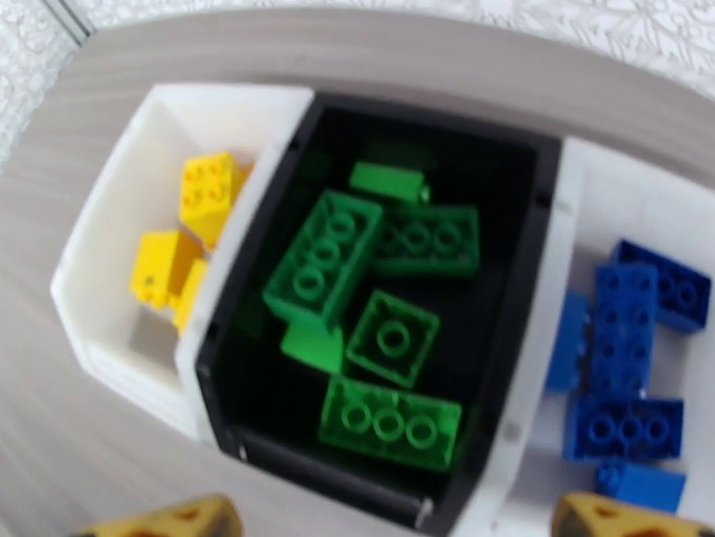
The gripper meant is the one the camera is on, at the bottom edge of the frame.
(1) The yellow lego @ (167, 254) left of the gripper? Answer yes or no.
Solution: Yes
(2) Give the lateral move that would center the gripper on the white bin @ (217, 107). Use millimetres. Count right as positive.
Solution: -106
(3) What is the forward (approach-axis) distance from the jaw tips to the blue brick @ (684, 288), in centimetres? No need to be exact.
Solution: 13
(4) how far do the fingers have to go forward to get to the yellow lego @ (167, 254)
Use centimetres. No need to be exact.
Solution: 16
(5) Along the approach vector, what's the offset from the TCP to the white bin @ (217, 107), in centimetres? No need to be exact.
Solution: 19
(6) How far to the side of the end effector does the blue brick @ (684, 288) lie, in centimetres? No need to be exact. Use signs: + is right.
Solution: 15
